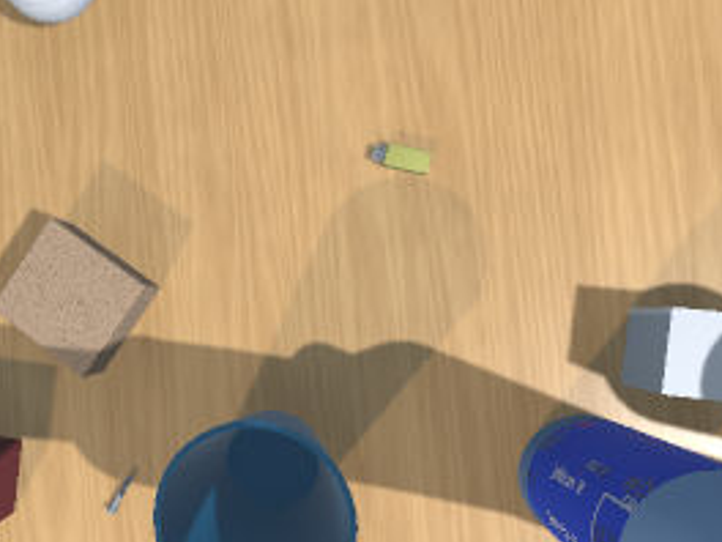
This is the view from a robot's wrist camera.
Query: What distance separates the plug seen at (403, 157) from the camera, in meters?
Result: 0.36m
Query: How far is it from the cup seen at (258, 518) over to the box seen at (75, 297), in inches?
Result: 6in
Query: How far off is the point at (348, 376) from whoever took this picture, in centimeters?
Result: 35cm
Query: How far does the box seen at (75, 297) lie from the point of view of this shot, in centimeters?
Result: 31cm
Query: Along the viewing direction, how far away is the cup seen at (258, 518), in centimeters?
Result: 33cm
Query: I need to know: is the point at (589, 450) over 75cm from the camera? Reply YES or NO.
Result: NO
